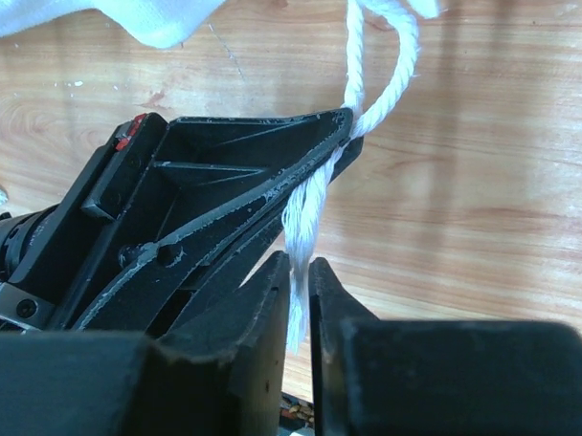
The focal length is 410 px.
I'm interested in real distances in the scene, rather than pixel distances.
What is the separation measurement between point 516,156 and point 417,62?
0.212 feet

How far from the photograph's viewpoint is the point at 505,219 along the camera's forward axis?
0.196m

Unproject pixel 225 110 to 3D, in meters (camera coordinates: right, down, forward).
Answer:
(-0.040, -0.067, 0.255)

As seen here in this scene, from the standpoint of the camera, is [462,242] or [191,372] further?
[462,242]

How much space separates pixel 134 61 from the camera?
278 mm

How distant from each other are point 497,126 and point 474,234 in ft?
0.182

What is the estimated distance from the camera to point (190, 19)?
148 mm

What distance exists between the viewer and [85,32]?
0.953ft

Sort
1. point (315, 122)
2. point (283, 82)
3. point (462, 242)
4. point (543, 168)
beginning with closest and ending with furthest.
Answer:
point (315, 122)
point (543, 168)
point (462, 242)
point (283, 82)

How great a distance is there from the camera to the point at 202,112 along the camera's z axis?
0.264 meters

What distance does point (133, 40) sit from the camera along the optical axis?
0.895 feet

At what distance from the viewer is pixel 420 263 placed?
22.5 cm

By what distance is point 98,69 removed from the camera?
0.296 m

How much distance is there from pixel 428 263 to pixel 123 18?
18.2 centimetres

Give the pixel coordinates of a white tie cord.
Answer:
(382, 90)

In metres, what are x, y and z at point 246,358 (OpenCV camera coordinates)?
(-0.008, 0.025, 0.074)

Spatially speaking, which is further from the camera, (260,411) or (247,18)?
(247,18)

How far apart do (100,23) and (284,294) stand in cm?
25.4
